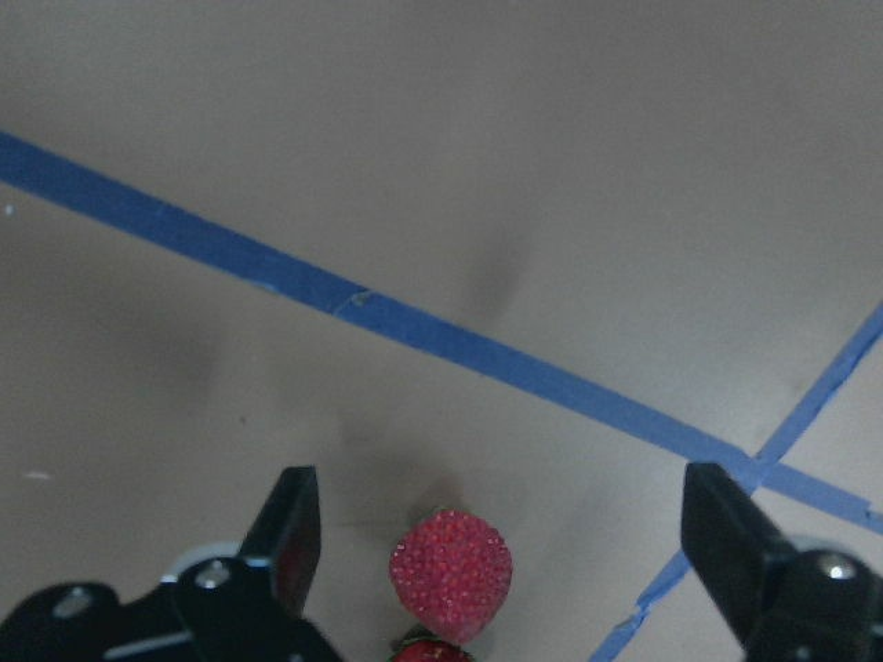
[request] For alignment with the strawberry near column 451, row 564, would you move the gripper left or right?
[reply] left
[request] Operator here: in the gripper camera, should I jog up or down to aim at the strawberry near column 451, row 564?
[reply] down
